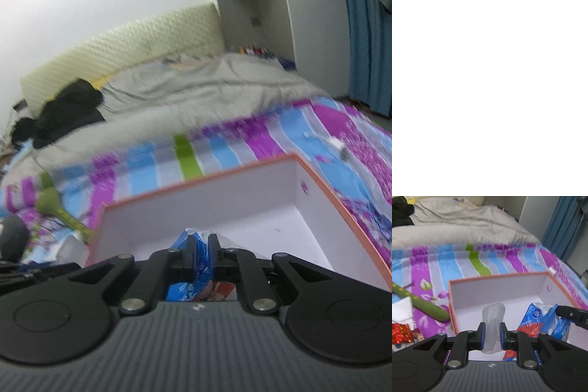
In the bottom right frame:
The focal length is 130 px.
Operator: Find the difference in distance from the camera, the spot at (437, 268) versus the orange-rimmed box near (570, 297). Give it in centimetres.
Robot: 13.1 centimetres.
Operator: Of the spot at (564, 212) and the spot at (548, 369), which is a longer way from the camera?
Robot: The spot at (564, 212).
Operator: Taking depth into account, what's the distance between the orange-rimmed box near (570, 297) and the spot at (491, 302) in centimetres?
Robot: 25.6 centimetres.
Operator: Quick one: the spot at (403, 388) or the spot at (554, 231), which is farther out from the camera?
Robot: The spot at (554, 231).
